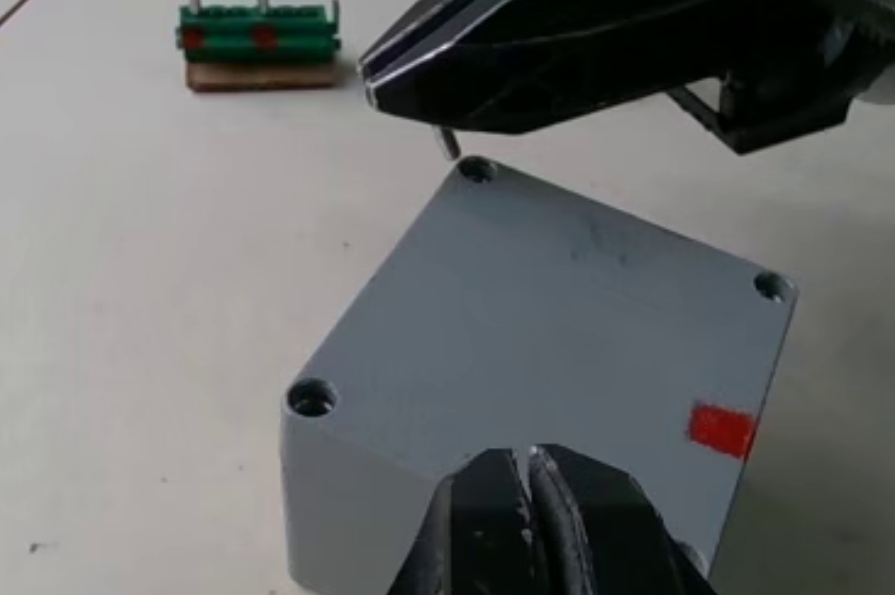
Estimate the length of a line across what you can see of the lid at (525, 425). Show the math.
True size ≈ 6.8 cm
Endpoints: (321, 345), (729, 506)
Apparent size = √((729 - 321)² + (506 - 345)²) = 439 px
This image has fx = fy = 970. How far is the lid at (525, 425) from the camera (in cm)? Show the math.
Distance from the camera = focal length · true size / apparent size = 970 · 6.8 / 439 = 15.0 cm
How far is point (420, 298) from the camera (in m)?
0.16
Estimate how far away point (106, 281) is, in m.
0.24
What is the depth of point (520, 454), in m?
0.14
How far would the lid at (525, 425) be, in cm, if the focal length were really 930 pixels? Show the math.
Distance from the camera = focal length · true size / apparent size = 930 · 6.8 / 439 = 14.4 cm
